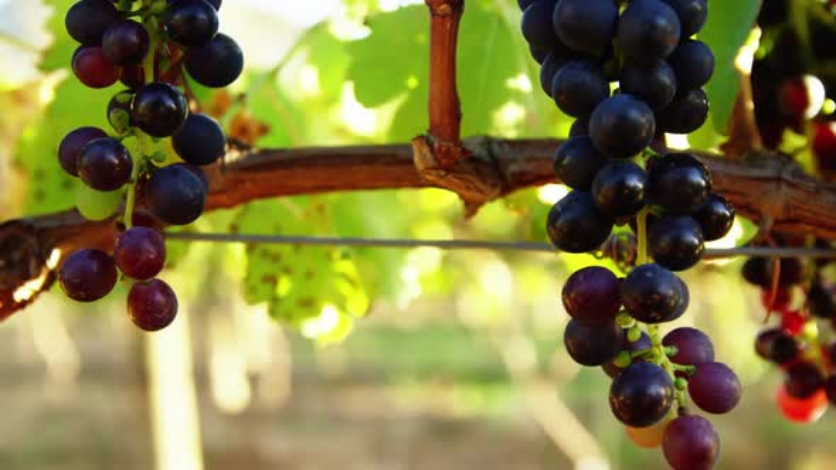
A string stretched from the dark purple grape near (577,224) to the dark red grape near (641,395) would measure 4.0 cm.
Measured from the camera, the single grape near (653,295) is 32.6 cm away.
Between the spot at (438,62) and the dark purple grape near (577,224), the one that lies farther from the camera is the spot at (438,62).
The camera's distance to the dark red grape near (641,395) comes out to 32.7 cm.
